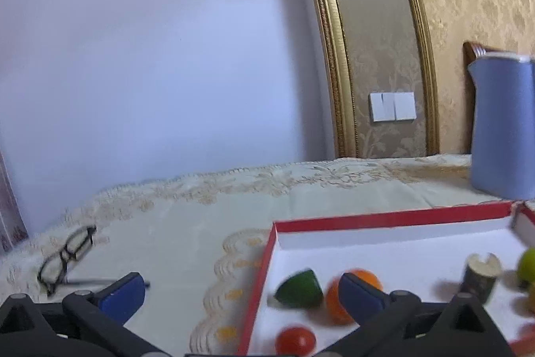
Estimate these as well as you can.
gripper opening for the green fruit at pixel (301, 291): 3.6 centimetres
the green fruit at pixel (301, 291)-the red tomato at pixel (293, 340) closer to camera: The red tomato
